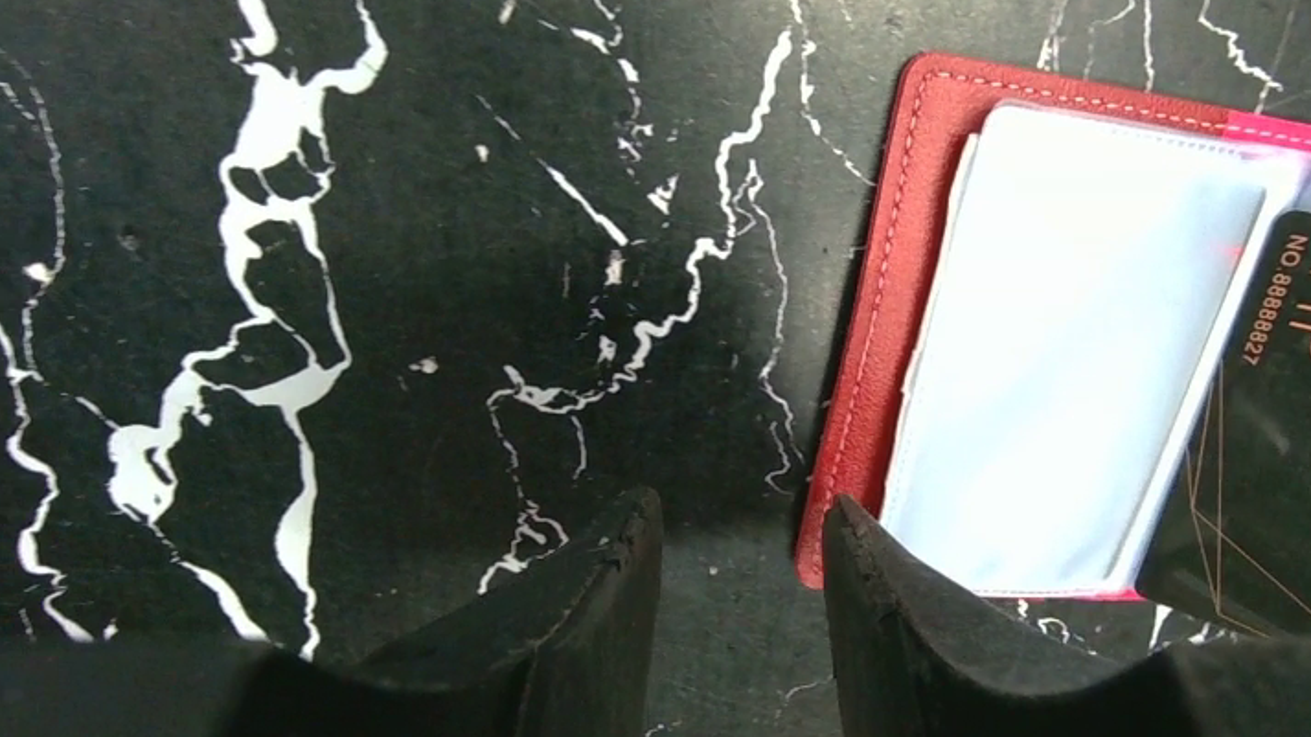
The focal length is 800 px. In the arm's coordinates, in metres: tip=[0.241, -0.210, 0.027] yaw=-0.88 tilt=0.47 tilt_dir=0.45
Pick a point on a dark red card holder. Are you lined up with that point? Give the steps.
Dark red card holder: pixel (951, 89)
Where the gripper would land: (731, 480)
Gap right in the image ≈ 0.036 m
Gap up in the image ≈ 0.073 m
Image right, in the arm's axes = (cos(yaw), sin(yaw)) = (cos(-0.88), sin(-0.88)) = (0.637, -0.771)
Image up, in the arm's axes = (-sin(yaw), cos(yaw)) = (0.771, 0.637)
Move = gap right × image right + gap up × image up = 0.036 × (0.637, -0.771) + 0.073 × (0.771, 0.637) = (0.079, 0.019) m
Goal = tip + move = (0.241, -0.210) + (0.079, 0.019) = (0.320, -0.191) m
Length of the move = √(0.079² + 0.019²) = 0.081 m
Lined up (within 0.02 m)? 0.081 ≥ 0.02, so no
